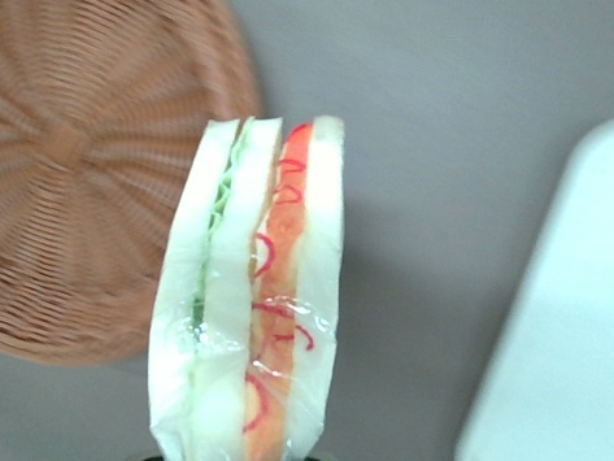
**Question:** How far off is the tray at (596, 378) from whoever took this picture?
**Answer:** 33.5 centimetres

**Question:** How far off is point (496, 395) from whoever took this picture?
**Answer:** 34.3 centimetres

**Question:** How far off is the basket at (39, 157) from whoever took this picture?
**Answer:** 36.1 centimetres

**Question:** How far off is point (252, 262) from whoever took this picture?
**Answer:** 12.6 centimetres

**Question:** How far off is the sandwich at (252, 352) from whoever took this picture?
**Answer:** 11.5 centimetres

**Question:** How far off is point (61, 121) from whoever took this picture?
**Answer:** 35.5 centimetres

